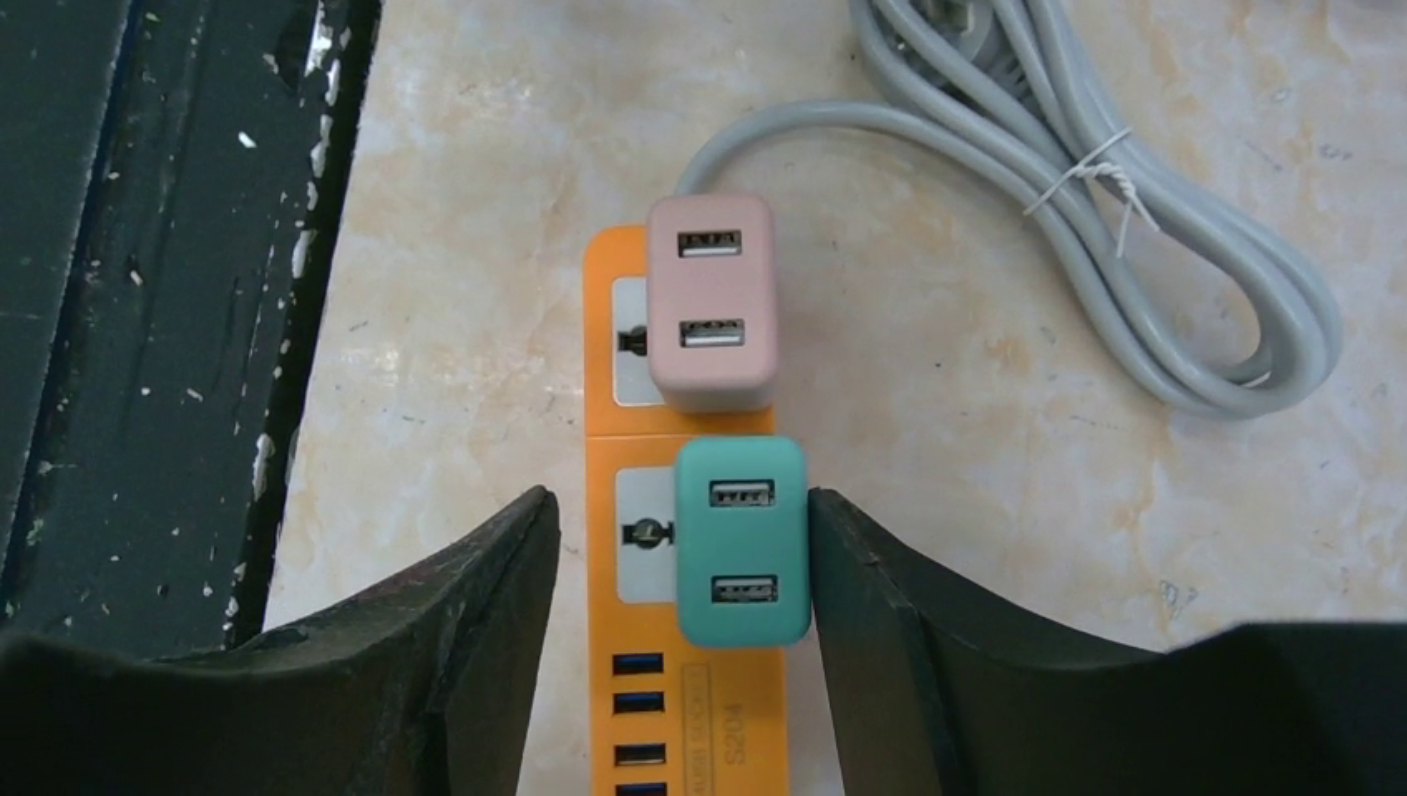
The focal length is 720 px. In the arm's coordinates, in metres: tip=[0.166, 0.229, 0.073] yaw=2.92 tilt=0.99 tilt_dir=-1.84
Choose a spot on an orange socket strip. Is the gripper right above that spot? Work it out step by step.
Orange socket strip: pixel (715, 733)
Where the gripper would land: (684, 501)
Offset right in the picture ≈ 0.010 m
Offset up in the picture ≈ -0.057 m
Picture right, in the arm's axes = (cos(yaw), sin(yaw)) = (cos(2.92), sin(2.92)) = (-0.976, 0.220)
Picture up, in the arm's axes = (-sin(yaw), cos(yaw)) = (-0.220, -0.976)
Move = offset right × picture right + offset up × picture up = 0.010 × (-0.976, 0.220) + (-0.057) × (-0.220, -0.976) = (0.003, 0.058) m
Goal = tip + move = (0.166, 0.229) + (0.003, 0.058) = (0.169, 0.287) m
Length of the move = √(0.003² + 0.058²) = 0.058 m
Lined up (within 0.02 m)? 0.058 ≥ 0.02, so no
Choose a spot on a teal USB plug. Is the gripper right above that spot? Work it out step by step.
Teal USB plug: pixel (740, 473)
Where the gripper would land: (684, 501)
Offset right in the picture ≈ 0.010 m
Offset up in the picture ≈ 0.005 m
Picture right, in the arm's axes = (cos(yaw), sin(yaw)) = (cos(2.92), sin(2.92)) = (-0.976, 0.220)
Picture up, in the arm's axes = (-sin(yaw), cos(yaw)) = (-0.220, -0.976)
Move = offset right × picture right + offset up × picture up = 0.010 × (-0.976, 0.220) + 0.005 × (-0.220, -0.976) = (-0.011, -0.003) m
Goal = tip + move = (0.166, 0.229) + (-0.011, -0.003) = (0.155, 0.226) m
Length of the move = √((-0.011)² + (-0.003)²) = 0.011 m
Lined up (within 0.02 m)? 0.011 < 0.02, so yes
